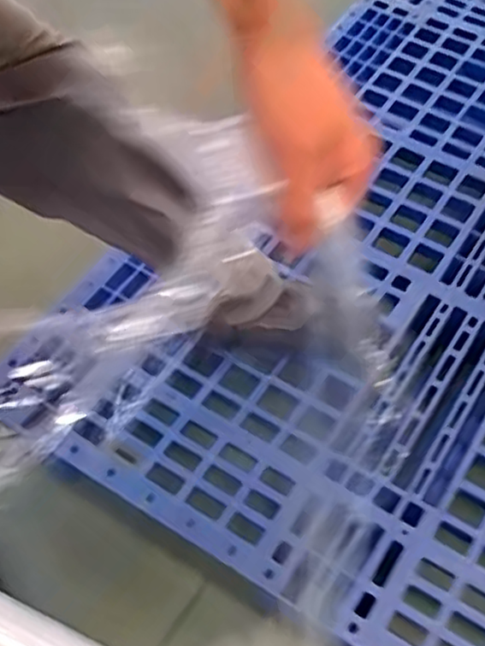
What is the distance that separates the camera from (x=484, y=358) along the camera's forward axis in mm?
949

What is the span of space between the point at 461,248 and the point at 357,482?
44.3cm

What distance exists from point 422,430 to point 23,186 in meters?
0.579

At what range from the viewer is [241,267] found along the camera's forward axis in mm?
837

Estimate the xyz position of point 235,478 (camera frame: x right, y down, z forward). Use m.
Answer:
(-0.008, 0.206, 0.869)

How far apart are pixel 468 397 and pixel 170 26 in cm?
183.4

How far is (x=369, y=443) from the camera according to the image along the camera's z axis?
881 mm

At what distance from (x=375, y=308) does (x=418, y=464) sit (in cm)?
25.8

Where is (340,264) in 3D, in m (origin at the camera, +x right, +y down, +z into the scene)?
(0.157, -0.093, 1.062)

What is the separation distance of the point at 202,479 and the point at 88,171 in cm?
42.5

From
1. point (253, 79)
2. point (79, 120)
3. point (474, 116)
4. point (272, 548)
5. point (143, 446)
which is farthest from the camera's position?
point (474, 116)

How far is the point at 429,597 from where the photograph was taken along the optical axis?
761mm

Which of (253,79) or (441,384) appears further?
(441,384)

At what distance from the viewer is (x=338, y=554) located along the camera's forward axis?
0.802m

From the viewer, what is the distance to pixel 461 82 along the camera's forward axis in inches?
50.87

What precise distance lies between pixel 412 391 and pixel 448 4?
0.928m

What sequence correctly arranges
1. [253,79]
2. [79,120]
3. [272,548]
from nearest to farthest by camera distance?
[253,79] → [79,120] → [272,548]

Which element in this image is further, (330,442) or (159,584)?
(159,584)

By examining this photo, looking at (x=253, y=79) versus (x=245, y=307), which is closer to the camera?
(x=253, y=79)

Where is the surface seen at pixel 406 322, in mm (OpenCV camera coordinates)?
(247, 0, 984)

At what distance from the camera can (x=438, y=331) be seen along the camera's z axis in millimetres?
971

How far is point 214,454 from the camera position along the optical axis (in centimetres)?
89.6

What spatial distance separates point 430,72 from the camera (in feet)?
4.319
